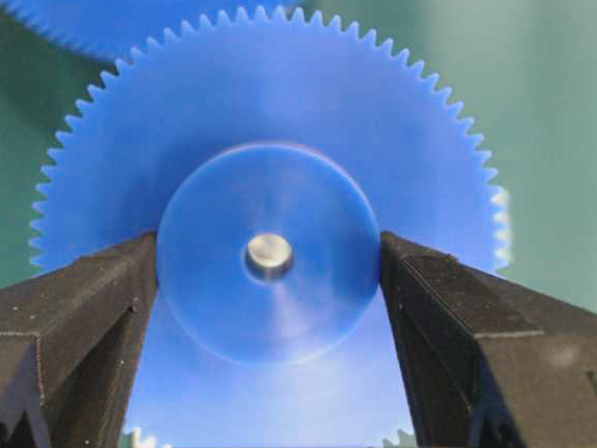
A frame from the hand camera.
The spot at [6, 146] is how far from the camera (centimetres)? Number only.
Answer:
27.3
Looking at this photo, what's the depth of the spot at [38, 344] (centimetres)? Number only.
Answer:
9.6
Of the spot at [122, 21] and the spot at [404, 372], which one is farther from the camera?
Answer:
spot at [122, 21]
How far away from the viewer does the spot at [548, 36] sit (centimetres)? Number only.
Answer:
26.8
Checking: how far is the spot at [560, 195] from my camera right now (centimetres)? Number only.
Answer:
25.8
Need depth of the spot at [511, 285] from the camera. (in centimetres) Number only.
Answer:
12.2
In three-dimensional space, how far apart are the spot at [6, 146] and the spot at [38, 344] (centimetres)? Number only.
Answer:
20.2
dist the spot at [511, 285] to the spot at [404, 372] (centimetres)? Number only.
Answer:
3.6
